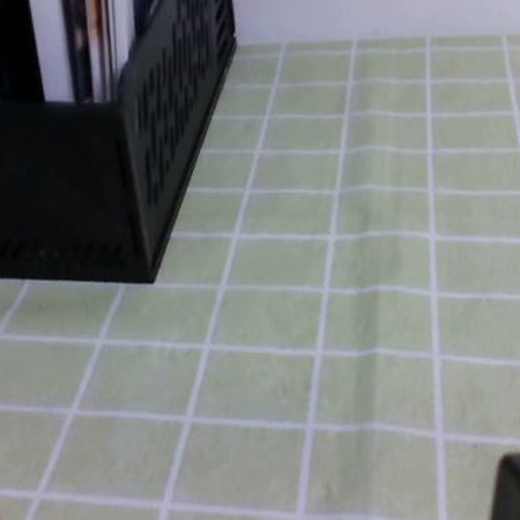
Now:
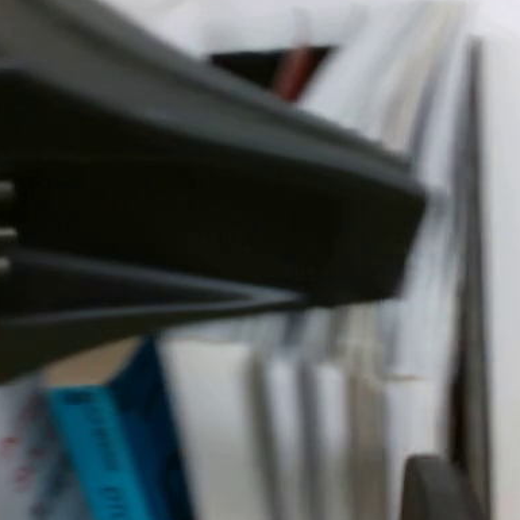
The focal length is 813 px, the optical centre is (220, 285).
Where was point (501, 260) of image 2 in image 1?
out of view
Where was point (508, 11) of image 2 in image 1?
out of view
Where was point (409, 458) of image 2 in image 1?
on the gripper
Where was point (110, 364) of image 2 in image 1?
out of view
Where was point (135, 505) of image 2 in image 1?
out of view
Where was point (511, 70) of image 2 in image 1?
out of view
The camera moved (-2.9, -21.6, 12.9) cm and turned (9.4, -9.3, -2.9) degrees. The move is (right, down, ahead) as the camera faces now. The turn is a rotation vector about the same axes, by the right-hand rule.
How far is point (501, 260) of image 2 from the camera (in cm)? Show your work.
Same point in image 1: out of view, so can't triangulate
Estimated depth ≈ 36.4 cm
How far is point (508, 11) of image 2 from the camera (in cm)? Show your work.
Same point in image 1: out of view, so can't triangulate
Estimated depth ≈ 30.2 cm
